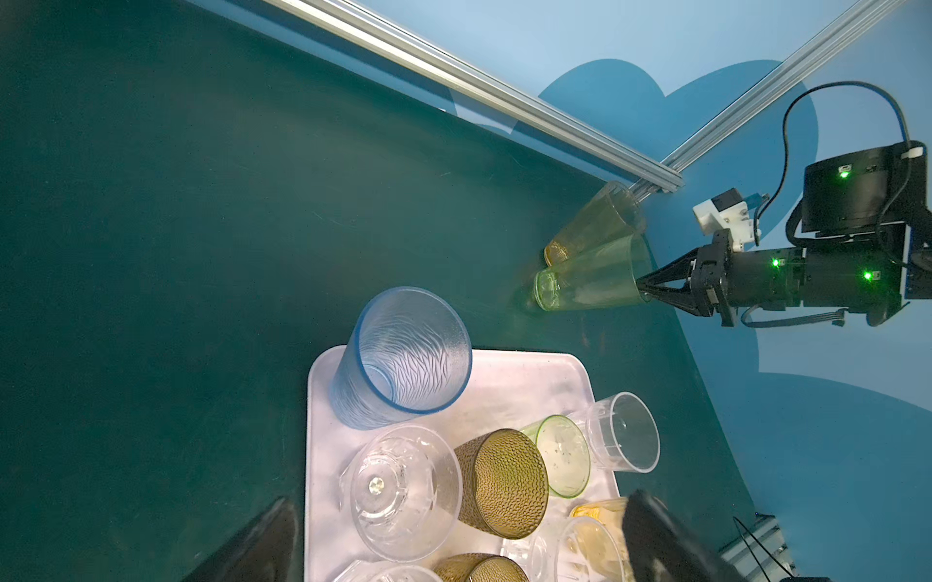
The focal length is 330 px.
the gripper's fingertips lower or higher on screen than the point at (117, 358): lower
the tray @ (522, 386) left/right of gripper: right
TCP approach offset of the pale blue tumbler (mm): 166
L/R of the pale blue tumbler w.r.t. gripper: left
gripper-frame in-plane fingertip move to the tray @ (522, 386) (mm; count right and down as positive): [86, 175]
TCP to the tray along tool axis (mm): 281
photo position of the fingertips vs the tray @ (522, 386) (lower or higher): lower
